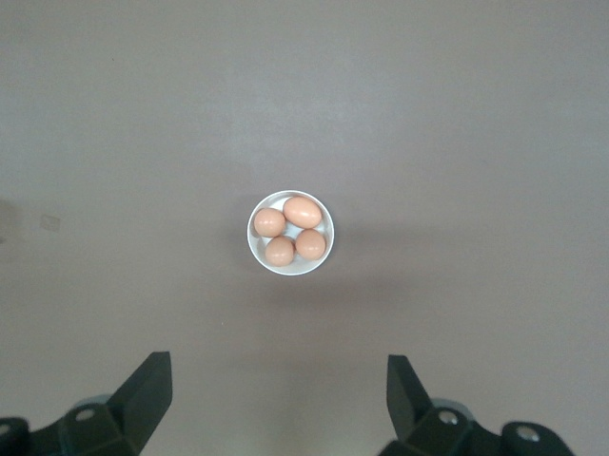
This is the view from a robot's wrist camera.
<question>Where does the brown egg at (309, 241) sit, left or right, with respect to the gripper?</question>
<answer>Going by the photo, right.</answer>
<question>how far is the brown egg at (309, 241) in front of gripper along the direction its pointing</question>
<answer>That'd be 34.7 cm.</answer>
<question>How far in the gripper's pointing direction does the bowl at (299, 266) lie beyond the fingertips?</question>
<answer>35.6 cm ahead.</answer>
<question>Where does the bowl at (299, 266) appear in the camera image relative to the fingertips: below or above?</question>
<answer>The bowl at (299, 266) appears above the fingertips in the camera image.</answer>
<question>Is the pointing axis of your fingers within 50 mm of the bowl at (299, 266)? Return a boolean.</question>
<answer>True</answer>
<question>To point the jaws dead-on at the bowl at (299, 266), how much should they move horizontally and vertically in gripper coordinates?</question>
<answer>Move 0.3 cm right and 3.4 cm down.</answer>
